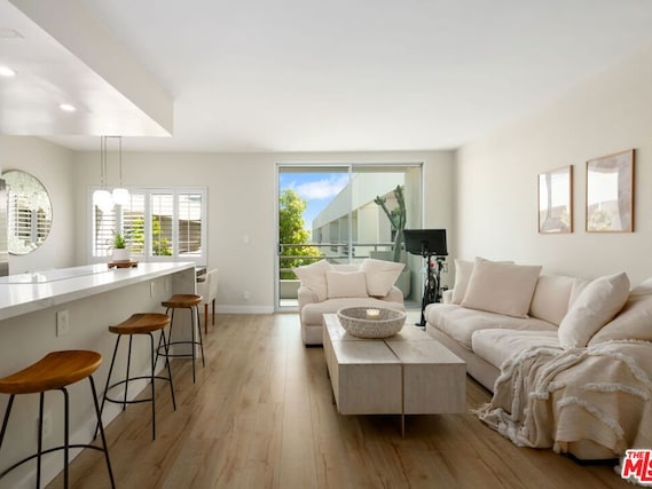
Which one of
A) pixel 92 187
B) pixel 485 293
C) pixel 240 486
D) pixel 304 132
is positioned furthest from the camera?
pixel 92 187

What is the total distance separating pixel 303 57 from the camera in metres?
2.92

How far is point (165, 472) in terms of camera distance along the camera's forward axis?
188 cm

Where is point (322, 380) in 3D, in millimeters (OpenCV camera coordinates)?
(-32, 1130, 3146)

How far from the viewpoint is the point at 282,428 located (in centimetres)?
234

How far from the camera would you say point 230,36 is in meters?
2.58

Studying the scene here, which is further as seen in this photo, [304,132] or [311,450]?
[304,132]

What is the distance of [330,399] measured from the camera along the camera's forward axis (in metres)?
2.78

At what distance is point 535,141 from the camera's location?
4.04 metres

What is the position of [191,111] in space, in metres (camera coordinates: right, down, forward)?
(-1.47, -1.45, 4.08)

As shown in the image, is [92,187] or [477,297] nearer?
[477,297]

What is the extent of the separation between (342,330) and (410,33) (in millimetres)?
2220

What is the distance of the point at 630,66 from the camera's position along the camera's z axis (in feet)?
9.62

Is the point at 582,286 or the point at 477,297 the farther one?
the point at 477,297

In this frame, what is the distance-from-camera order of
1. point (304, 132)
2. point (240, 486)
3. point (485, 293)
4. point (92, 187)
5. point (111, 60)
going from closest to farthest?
point (240, 486)
point (111, 60)
point (485, 293)
point (304, 132)
point (92, 187)

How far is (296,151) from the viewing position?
5.95 m

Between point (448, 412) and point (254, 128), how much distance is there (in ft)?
12.5

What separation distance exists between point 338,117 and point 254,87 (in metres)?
1.17

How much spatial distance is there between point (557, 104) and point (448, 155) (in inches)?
93.2

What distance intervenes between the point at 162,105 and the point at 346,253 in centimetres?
355

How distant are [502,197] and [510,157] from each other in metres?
0.48

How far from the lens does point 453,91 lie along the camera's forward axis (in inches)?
142

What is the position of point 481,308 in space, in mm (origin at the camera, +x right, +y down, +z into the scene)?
(1497, 619, 3726)
